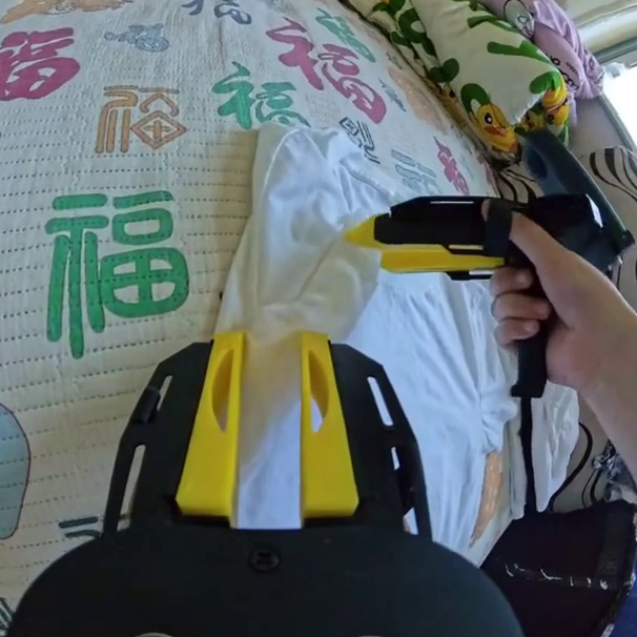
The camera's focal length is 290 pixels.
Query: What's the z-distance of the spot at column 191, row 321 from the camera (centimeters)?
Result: It's about 16.5 cm away.
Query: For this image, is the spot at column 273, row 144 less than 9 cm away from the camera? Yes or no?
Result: no
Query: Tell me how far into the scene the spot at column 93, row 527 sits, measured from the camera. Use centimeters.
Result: Approximately 10.5 cm.
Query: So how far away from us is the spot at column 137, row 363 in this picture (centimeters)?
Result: Looks like 14.1 cm.
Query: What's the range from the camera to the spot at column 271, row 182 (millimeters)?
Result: Somewhere near 204 mm.
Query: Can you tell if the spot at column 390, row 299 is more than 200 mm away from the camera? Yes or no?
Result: yes
